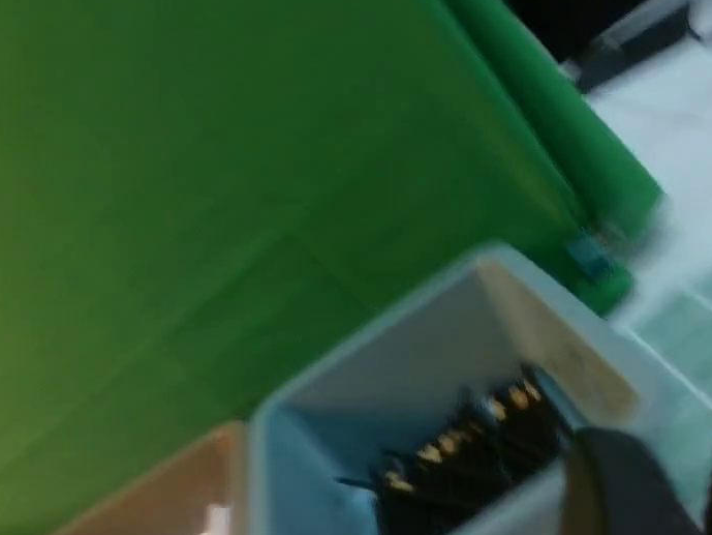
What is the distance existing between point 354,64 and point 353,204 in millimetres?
102

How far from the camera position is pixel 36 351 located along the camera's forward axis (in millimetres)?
708

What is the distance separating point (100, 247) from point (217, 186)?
0.320 ft

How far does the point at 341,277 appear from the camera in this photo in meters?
0.710

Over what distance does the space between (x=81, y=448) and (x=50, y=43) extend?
1.040 feet

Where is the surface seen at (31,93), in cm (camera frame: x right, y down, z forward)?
(-22.1, -11.9, 63.4)

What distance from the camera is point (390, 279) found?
0.714 metres

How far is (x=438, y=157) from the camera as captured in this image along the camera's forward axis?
0.683 m

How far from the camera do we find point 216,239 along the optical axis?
691 millimetres

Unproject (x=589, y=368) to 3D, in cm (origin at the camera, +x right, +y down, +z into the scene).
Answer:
(13.2, 5.7, 53.8)

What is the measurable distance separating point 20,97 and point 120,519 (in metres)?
0.330

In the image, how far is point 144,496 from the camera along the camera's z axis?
725mm

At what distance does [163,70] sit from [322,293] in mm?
202

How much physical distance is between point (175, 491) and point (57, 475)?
102 mm

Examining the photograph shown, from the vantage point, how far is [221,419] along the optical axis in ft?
2.436

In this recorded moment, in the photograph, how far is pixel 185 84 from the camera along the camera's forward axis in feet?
2.122

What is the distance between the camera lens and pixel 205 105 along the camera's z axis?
25.74 inches

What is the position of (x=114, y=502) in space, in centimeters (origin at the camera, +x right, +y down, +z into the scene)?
(-18.8, 18.2, 72.7)
